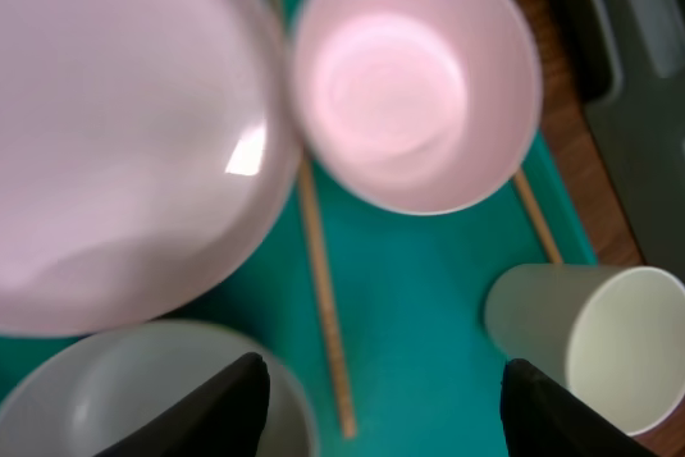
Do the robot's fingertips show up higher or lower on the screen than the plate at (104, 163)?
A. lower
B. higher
A.
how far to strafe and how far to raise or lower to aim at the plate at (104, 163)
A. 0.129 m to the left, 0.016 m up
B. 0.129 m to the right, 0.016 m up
A.
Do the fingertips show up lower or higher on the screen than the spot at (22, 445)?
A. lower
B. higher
B.
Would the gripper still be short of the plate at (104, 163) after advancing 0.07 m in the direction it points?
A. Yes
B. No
A.
